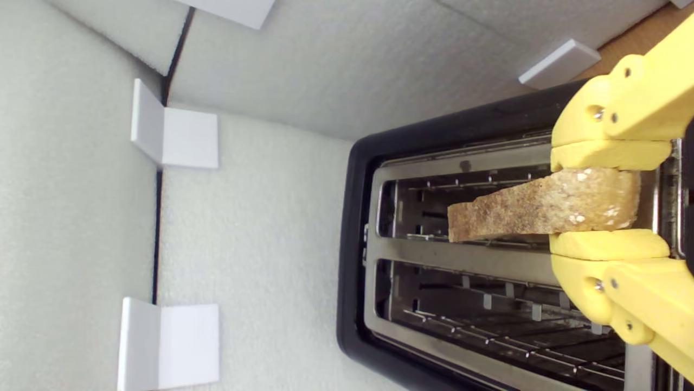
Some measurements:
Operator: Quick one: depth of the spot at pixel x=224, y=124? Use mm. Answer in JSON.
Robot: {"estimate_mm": 426}
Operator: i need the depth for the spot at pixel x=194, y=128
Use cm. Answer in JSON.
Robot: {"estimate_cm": 40.0}
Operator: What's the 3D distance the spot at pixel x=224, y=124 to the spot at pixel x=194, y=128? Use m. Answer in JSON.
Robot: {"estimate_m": 0.035}
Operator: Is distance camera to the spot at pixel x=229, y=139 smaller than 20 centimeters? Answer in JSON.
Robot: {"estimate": false}
